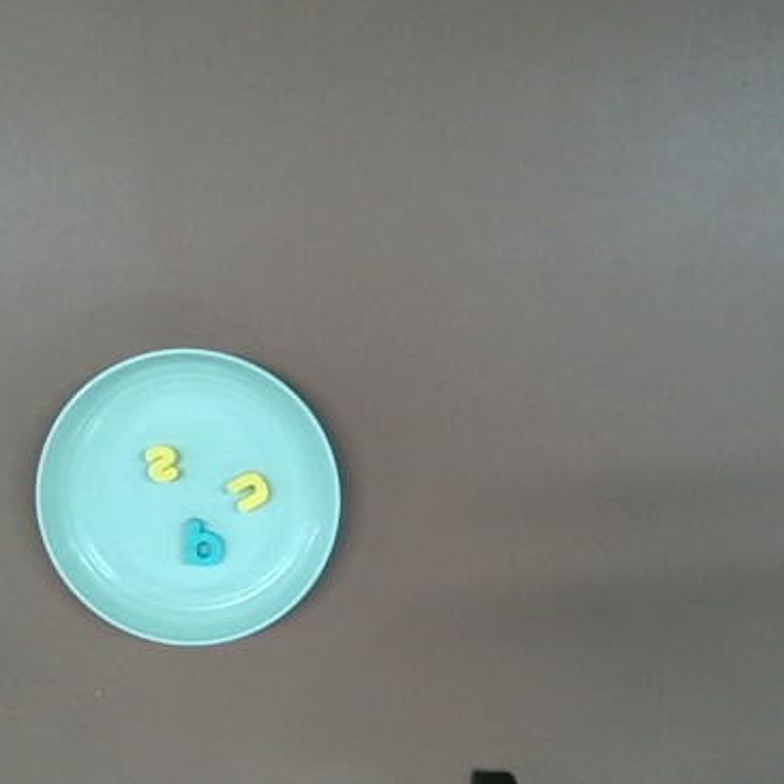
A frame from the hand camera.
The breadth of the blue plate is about 0.198 m.
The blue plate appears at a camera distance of 0.565 m.
